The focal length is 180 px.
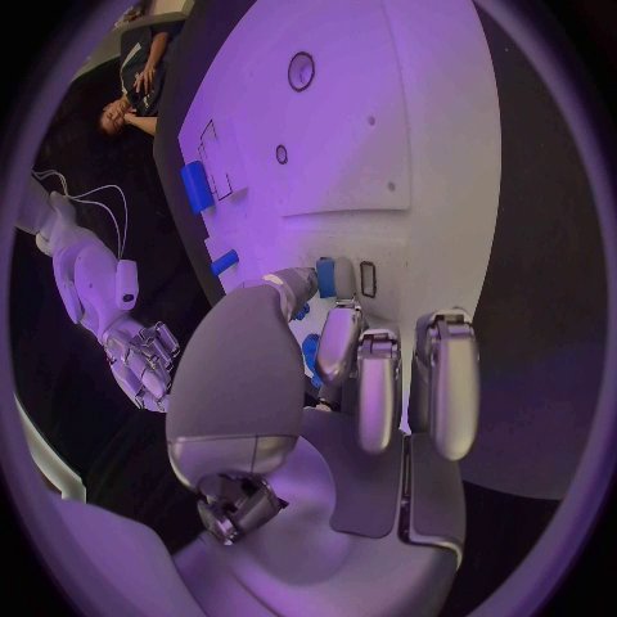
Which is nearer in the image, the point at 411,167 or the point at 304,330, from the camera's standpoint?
the point at 411,167

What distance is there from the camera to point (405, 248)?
0.102m

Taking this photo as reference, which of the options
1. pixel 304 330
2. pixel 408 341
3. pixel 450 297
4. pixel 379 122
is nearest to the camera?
pixel 379 122

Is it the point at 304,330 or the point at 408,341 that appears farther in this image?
the point at 304,330

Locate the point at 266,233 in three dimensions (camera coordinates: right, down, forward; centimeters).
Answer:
(-4.8, -6.6, 17.9)

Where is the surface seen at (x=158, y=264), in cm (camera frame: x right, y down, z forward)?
(-74.5, -17.8, 65.0)

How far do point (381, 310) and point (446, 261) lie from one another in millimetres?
58

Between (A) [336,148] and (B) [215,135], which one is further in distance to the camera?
(B) [215,135]

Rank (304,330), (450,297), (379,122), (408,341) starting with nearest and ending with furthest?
(379,122), (450,297), (408,341), (304,330)

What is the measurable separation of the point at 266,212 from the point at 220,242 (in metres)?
0.135

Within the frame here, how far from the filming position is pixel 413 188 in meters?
0.083

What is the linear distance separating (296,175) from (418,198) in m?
0.086

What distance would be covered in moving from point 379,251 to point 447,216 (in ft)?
0.159

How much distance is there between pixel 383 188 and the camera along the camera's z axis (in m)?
0.088

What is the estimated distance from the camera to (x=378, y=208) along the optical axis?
0.310 feet

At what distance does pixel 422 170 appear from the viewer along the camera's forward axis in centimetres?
7.5

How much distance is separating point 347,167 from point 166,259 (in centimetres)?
96.8

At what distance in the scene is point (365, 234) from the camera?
114 millimetres

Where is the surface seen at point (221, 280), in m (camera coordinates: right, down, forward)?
(-0.177, -0.046, 0.318)

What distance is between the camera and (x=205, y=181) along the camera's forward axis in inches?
7.49

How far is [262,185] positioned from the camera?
0.149 metres

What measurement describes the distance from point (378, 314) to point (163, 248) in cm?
97.9

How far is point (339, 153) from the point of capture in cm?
9.1
